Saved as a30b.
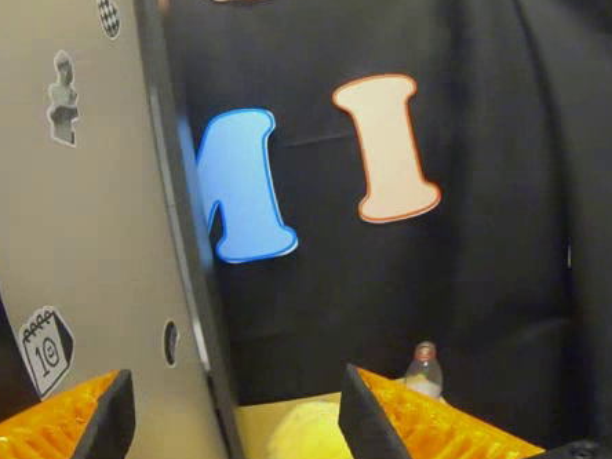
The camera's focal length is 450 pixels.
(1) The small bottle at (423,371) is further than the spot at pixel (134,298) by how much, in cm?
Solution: 35.6
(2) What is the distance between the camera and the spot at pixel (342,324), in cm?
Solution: 93.1
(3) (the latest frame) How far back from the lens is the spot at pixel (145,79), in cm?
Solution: 37.7
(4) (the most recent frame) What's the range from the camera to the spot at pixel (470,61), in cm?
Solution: 81.7
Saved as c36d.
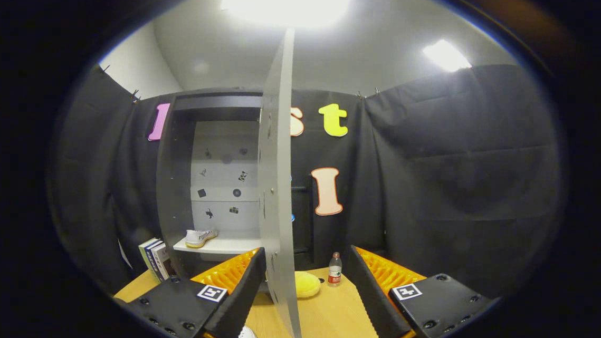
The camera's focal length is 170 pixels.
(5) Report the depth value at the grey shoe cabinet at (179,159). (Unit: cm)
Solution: 58.1
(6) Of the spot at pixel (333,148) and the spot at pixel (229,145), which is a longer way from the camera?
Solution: spot at pixel (333,148)
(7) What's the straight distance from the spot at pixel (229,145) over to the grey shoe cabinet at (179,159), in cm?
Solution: 27.3
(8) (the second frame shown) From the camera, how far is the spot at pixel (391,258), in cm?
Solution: 78.7
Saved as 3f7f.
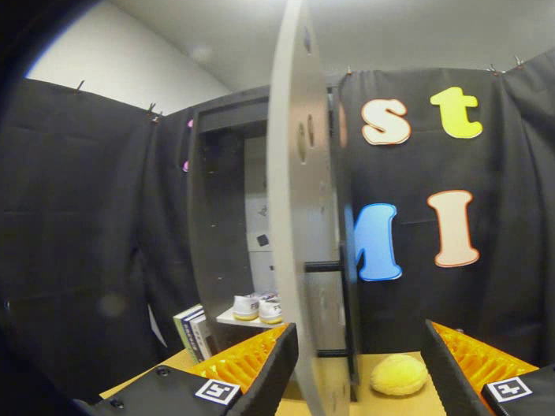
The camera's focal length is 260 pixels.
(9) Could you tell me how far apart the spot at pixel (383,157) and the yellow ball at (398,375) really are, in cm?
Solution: 84.4
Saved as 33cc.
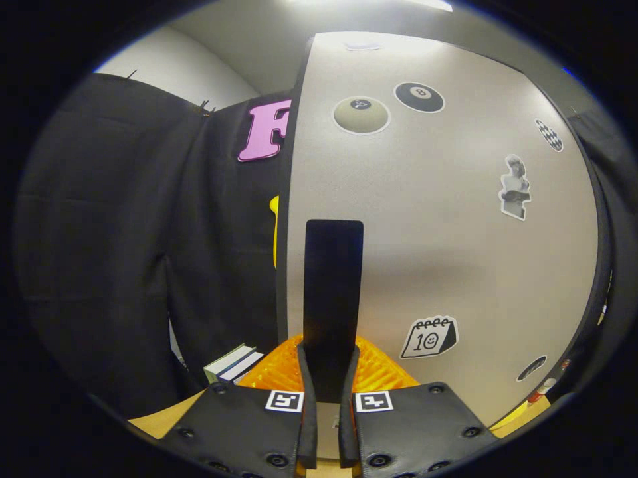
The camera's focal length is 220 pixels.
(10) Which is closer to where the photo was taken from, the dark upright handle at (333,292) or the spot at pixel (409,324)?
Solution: dark upright handle at (333,292)
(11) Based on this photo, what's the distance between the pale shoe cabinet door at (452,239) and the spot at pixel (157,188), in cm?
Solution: 95.3
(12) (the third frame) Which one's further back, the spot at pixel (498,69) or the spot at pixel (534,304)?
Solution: spot at pixel (498,69)
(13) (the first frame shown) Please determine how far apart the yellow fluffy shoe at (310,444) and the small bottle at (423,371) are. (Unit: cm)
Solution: 22.1
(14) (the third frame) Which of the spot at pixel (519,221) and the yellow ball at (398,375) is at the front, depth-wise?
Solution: yellow ball at (398,375)
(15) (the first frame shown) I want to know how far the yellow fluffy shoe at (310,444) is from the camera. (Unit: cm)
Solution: 58.2
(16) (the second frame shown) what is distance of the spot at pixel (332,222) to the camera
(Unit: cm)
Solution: 97.5
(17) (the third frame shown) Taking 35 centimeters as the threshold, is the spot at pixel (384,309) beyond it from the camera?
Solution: Yep.
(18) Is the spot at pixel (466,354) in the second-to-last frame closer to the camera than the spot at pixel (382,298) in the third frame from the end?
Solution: Nope.
